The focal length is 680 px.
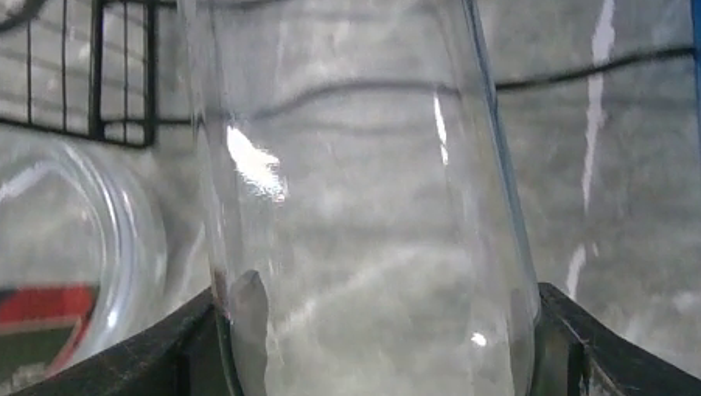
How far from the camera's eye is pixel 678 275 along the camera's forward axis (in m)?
0.18

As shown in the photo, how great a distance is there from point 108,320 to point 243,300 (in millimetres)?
109

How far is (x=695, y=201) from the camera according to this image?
185 millimetres

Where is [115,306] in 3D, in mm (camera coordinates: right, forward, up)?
(-78, 234, -37)

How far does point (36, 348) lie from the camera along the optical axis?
0.20m

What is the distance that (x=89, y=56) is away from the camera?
0.866 ft

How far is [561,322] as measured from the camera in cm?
11.1

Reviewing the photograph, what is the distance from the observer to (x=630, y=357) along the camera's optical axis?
3.65 inches

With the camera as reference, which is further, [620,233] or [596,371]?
[620,233]

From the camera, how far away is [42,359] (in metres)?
0.21

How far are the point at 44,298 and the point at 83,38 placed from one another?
4.54 inches

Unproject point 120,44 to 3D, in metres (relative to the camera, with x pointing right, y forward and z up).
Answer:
(-0.085, 0.264, 0.057)

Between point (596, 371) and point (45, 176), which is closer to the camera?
point (596, 371)

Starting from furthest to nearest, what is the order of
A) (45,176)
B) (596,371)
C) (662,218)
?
1. (45,176)
2. (662,218)
3. (596,371)

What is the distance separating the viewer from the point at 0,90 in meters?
0.28

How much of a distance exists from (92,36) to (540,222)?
0.583 feet

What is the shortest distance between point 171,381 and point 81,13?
0.21 metres

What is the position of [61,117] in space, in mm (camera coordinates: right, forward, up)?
(-110, 271, 31)

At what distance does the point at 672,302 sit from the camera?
18.5 centimetres

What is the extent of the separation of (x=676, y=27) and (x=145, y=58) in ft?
0.60

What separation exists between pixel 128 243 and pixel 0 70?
9.9 centimetres

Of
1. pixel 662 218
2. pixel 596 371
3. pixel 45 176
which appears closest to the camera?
pixel 596 371
